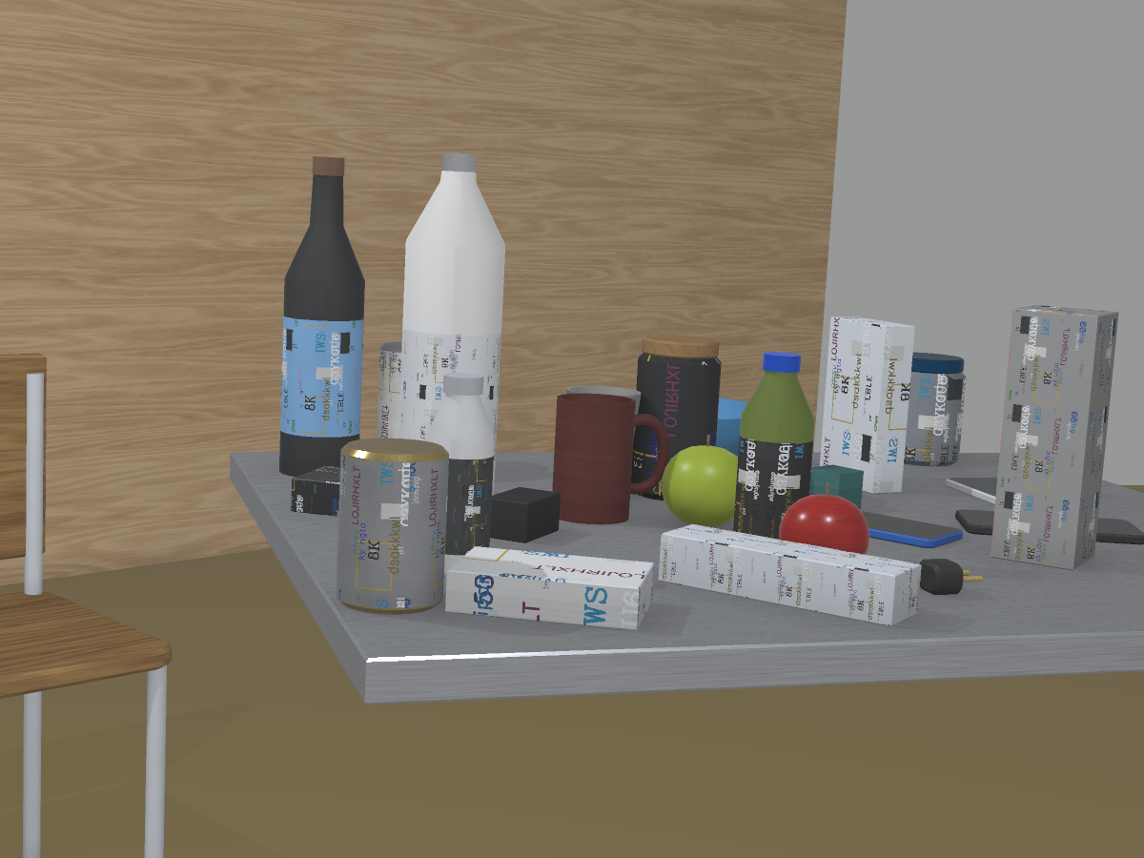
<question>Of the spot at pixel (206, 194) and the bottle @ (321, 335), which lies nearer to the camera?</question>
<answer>bottle @ (321, 335)</answer>
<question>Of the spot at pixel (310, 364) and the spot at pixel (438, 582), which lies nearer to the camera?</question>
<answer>spot at pixel (438, 582)</answer>
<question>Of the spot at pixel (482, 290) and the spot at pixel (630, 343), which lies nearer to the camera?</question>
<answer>spot at pixel (482, 290)</answer>
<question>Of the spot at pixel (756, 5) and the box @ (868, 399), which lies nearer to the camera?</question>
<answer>box @ (868, 399)</answer>
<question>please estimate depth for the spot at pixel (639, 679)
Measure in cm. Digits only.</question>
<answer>113</answer>
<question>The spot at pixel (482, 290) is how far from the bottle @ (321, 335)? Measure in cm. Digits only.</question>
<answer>20</answer>
